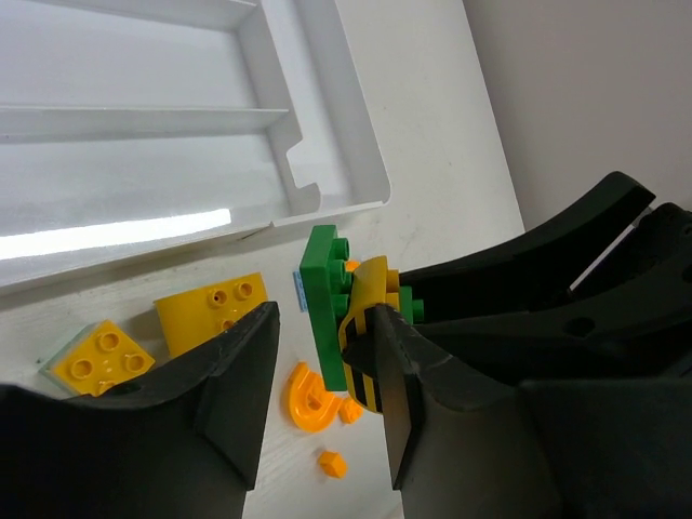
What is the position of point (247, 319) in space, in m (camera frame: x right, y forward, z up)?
(-0.030, 0.125, -0.016)

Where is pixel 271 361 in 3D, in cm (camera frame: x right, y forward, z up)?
(-2.4, 13.3, -3.0)

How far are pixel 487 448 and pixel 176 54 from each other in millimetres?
322

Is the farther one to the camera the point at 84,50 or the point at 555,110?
the point at 555,110

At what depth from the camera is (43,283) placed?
0.682 feet

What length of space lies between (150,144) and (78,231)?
0.236 feet

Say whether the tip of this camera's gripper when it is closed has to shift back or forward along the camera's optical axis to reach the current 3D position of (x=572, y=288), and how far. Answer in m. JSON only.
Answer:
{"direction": "forward", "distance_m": 0.031}

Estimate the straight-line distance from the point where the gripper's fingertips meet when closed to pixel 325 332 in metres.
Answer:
0.02

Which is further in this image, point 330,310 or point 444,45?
point 444,45

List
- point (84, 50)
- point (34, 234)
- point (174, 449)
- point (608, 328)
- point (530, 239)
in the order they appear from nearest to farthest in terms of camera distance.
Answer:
point (174, 449) → point (608, 328) → point (530, 239) → point (34, 234) → point (84, 50)

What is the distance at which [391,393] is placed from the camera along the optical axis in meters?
0.11

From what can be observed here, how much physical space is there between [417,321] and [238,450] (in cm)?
10.1

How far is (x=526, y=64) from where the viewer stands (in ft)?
2.15

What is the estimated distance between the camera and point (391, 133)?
45.6 cm

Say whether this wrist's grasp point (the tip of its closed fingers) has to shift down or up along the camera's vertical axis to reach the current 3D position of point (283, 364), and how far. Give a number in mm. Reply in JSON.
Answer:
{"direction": "down", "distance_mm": 56}

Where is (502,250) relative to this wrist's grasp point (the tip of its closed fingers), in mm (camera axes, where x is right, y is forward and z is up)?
(72, 32, 23)

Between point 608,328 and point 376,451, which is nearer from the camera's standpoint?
point 608,328

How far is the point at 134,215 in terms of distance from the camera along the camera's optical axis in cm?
25.1

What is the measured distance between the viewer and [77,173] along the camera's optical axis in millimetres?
233

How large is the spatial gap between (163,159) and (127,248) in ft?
0.21

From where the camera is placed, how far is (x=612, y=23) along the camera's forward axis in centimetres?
57.2

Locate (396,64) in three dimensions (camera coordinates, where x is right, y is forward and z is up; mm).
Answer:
(56, 489, 234)

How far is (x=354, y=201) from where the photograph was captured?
1.273ft

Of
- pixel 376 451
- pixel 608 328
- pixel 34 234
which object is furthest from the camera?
pixel 376 451

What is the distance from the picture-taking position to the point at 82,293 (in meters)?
0.23

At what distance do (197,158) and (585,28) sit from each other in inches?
23.57

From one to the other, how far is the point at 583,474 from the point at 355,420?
12.82 inches
